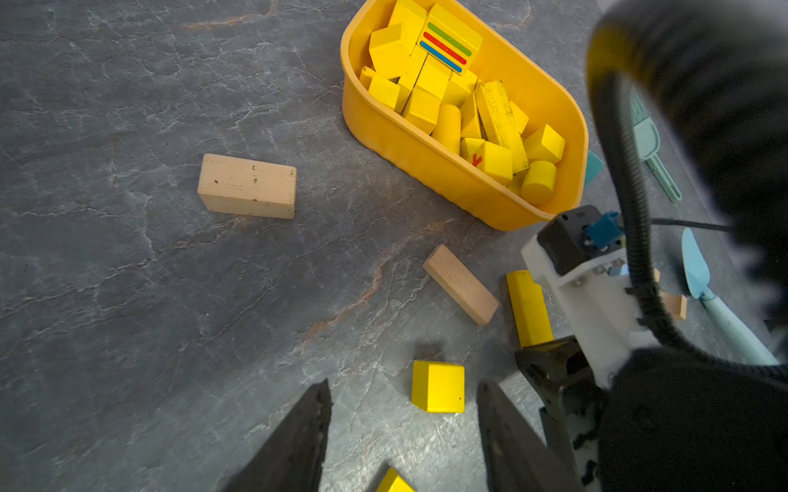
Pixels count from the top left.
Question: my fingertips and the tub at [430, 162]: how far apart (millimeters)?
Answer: I'd put it at 181 millimeters.

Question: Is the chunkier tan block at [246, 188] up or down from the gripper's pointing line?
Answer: To aim directly at the chunkier tan block at [246, 188], the end effector must shift, in its own frame, up.

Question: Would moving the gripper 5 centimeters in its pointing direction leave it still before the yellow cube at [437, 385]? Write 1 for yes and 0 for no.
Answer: 1

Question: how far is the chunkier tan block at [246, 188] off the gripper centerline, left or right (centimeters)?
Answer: 10.4 centimeters to the left to line up with the chunkier tan block at [246, 188].

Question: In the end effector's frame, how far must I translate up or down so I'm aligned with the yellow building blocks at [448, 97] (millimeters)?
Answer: In the gripper frame, the vertical correction needed to align with the yellow building blocks at [448, 97] is 84 millimeters up.

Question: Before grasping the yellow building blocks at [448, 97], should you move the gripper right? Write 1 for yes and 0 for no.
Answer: 1

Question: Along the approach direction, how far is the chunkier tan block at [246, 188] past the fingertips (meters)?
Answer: Approximately 0.125 meters.

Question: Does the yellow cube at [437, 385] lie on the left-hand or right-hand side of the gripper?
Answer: Easy: right.

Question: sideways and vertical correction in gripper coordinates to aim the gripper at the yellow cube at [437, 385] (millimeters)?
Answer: Aligning the claw with the yellow cube at [437, 385] in the tool frame takes 29 millimeters to the right and 88 millimeters down.

